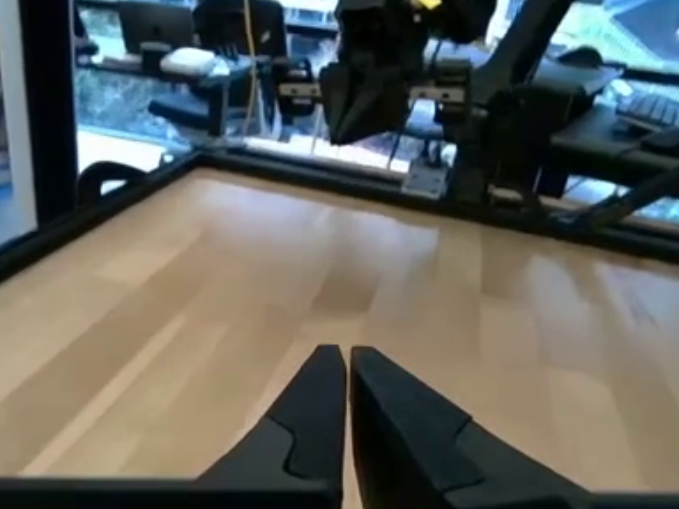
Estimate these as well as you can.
the surface at x=451, y=184 distance to camera (centimeters):
75.4
the surface at x=451, y=354 depth value (centimeters):
45.7
camera range to the surface at x=213, y=124 (centimeters):
245.7
camera depth of the surface at x=451, y=469 (centimeters):
6.3
depth of the surface at x=315, y=193 (centimeters):
75.4
greater camera distance (the surface at x=198, y=304, the surface at x=137, y=462):
surface at x=198, y=304
point-to-point distance the surface at x=198, y=304–the surface at x=451, y=184 (centimeters):
41.0
